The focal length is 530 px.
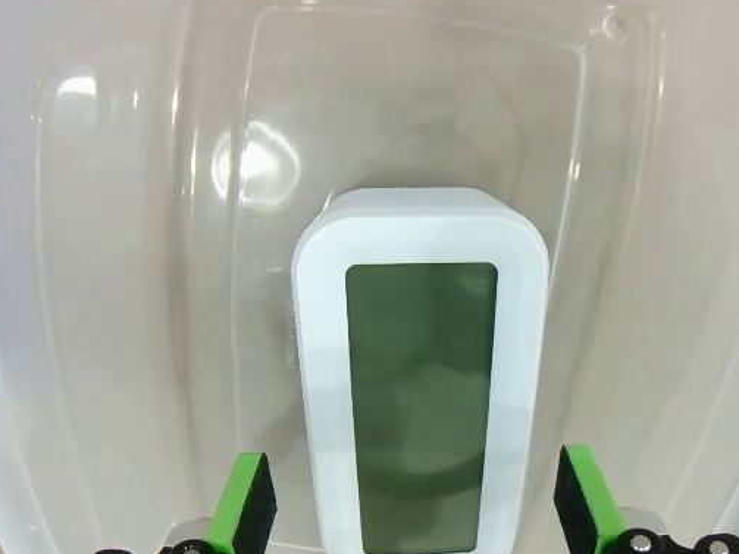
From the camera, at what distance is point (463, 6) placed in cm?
15.8

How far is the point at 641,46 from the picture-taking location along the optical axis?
0.154 meters

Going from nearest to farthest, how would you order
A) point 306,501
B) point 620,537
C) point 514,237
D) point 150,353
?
point 620,537 → point 514,237 → point 150,353 → point 306,501

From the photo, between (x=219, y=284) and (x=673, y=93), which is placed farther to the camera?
(x=219, y=284)

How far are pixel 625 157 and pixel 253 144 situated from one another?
0.129 metres

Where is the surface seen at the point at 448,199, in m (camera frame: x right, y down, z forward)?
(0.023, -0.023, 0.154)

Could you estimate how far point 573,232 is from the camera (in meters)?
0.181

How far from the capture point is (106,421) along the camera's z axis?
0.220 meters

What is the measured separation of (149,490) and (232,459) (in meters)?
0.054

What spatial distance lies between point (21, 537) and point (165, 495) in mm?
119

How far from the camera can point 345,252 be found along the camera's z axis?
0.137 metres

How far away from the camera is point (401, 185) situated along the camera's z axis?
0.179 metres

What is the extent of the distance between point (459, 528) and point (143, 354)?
141mm

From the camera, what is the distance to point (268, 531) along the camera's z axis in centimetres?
13.7

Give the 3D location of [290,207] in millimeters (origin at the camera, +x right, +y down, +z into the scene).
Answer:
(-28, -24, 185)

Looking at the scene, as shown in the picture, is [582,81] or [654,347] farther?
[654,347]

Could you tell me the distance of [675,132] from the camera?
0.162 metres

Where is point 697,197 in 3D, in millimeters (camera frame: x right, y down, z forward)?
(114, -30, 162)

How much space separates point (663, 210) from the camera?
6.78 inches

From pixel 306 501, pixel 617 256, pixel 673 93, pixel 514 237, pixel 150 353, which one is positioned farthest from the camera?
pixel 306 501

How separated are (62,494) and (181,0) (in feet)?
0.809

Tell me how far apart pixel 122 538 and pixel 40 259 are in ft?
0.518

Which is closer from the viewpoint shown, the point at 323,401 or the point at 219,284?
the point at 323,401
